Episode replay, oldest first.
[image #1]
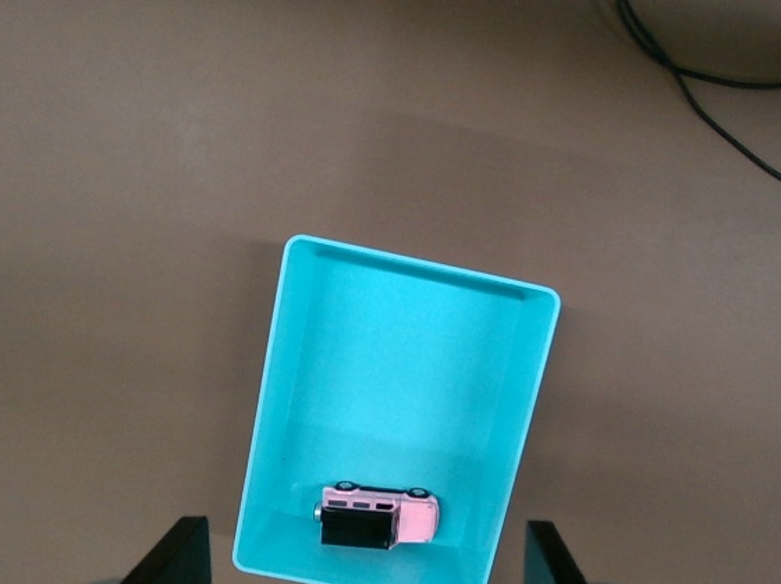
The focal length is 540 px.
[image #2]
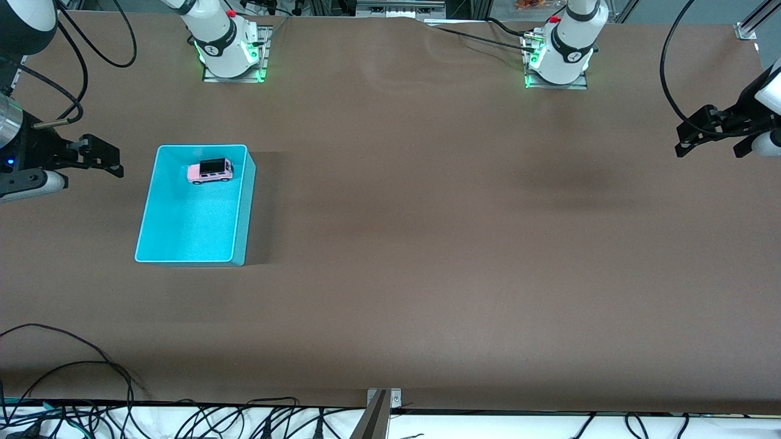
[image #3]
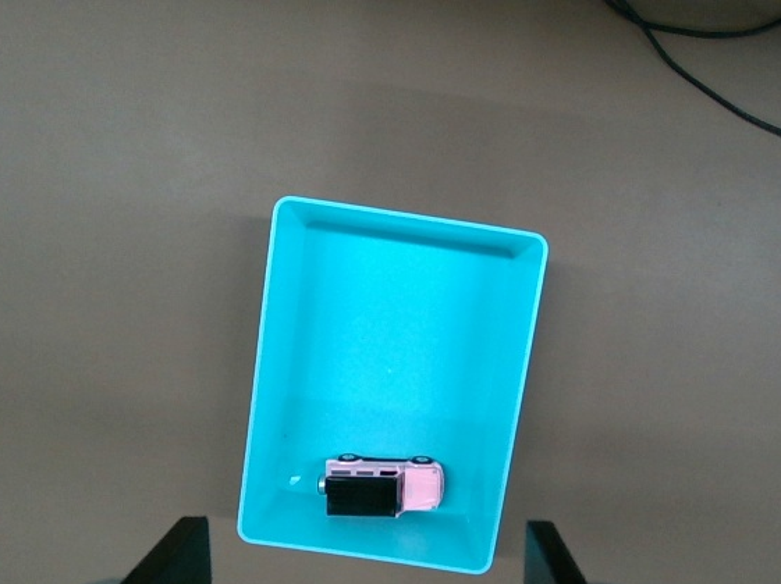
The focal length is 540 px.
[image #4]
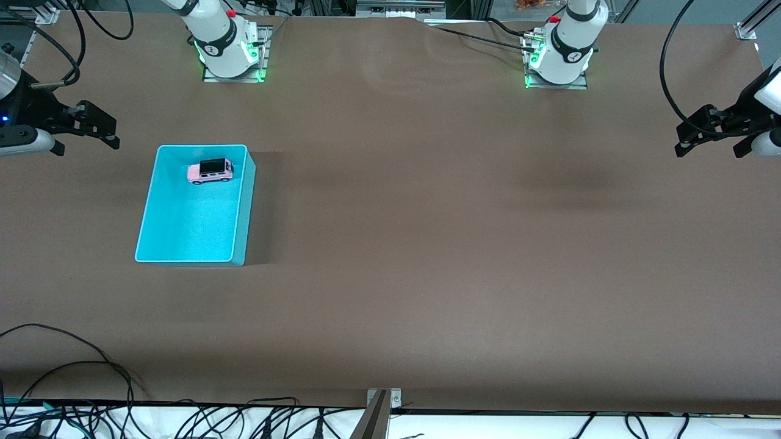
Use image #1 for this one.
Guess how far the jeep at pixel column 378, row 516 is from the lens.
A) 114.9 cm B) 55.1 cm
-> B
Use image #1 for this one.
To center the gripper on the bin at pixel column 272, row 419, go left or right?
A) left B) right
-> A
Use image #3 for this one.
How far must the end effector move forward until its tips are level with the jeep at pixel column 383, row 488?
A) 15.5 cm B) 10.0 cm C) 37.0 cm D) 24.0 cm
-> C
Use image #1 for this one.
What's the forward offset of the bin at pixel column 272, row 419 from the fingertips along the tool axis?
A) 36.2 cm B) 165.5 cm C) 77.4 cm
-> A
